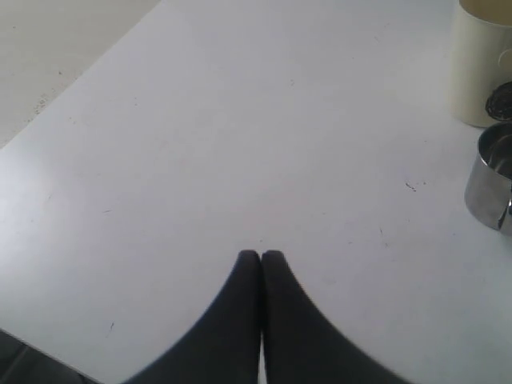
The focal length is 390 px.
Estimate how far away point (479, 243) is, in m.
0.388
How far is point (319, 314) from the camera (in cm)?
8.0
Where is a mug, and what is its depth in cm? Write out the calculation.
Pixel: (490, 184)
Opposite edges: (488, 129), (488, 226)
Span in the image = 226 - 129 = 97 px
Physical span ≈ 9.6 cm
Depth = focal length × physical span / span in the image = 390 × 9.6 / 97 = 38.6 cm
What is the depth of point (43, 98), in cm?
70.9
